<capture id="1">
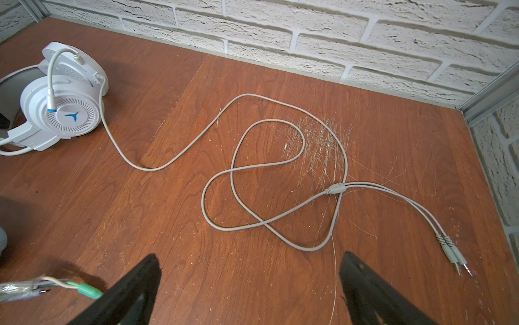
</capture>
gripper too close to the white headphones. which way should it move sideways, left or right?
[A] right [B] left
[A] right
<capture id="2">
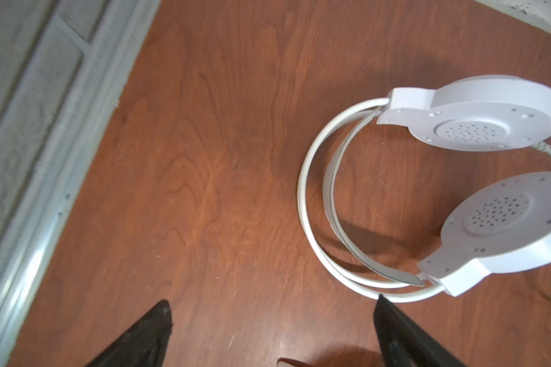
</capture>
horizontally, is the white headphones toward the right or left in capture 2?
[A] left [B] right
[B] right
